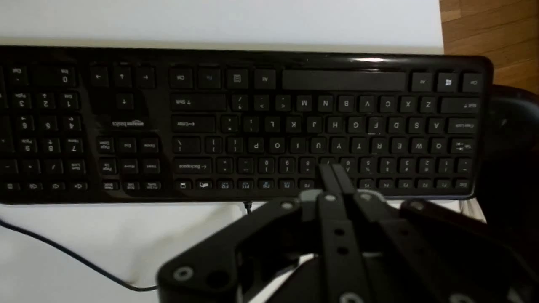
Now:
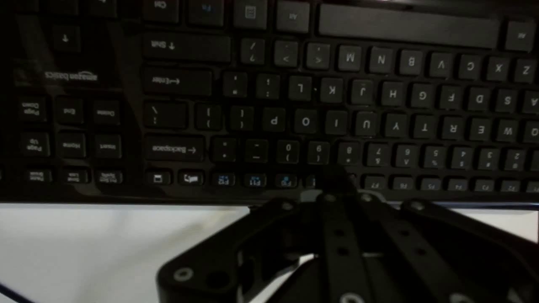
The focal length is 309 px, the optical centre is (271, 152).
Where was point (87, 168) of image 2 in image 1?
[139, 180]
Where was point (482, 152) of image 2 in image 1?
[401, 161]
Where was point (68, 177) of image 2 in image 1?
[127, 186]
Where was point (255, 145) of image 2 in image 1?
[245, 162]
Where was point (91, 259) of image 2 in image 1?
[140, 239]
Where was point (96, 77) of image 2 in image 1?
[143, 123]
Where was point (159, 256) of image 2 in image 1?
[185, 237]
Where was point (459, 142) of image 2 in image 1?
[385, 155]
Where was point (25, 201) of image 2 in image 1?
[101, 202]
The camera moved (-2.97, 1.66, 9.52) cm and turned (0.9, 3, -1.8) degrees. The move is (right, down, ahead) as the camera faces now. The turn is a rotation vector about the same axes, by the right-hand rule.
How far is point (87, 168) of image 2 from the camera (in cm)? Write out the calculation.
Same point in image 1: (139, 180)
Lens distortion: small
Corrected for the turn = (139, 180) rotated by (-0.9, -3, 1.8) degrees = (118, 181)
Parallax in x = 118 - 87 = 31 px
Pixels from centre = 118 - 271 = -153 px
Depth = (focal length * move right - pixels from centre * move ahead) / parallax = (309 * (-2.97) - (-153) * 9.52) / 31 = (-917.73 - (-1456.56)) / 31 = 538.83 / 31 = 17.4 cm
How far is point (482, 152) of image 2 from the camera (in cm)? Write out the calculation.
Same point in image 1: (401, 161)
Lens distortion: small
Corrected for the turn = (401, 161) rotated by (-0.9, -3, 1.8) degrees = (382, 169)
Parallax in x = 382 - 482 = -100 px
Pixels from centre = 382 - 271 = 111 px
Depth = (focal length * move right - pixels from centre * move ahead) / parallax = (309 * (-2.97) - 111 * 9.52) / (-100) = (-917.73 - 1056.72) / (-100) = -1974.45 / (-100) = 19.7 cm
